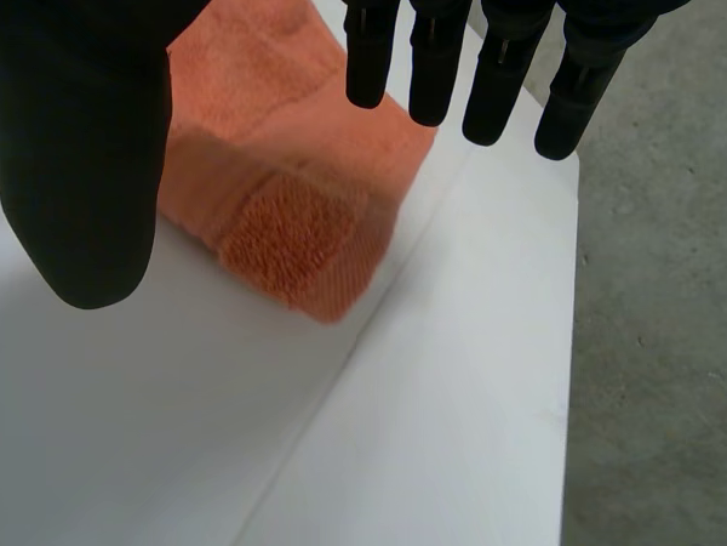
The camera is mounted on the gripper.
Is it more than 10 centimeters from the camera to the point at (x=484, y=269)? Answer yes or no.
Yes
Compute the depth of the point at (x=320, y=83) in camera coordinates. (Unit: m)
Approx. 0.259 meters
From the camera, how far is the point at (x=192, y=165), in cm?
Approx. 14.9 centimeters
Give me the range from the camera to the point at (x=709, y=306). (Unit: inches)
Approx. 26.7 inches
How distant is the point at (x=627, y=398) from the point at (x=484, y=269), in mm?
Approx. 682 millimeters
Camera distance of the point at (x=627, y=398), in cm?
Approx. 81.7 centimeters
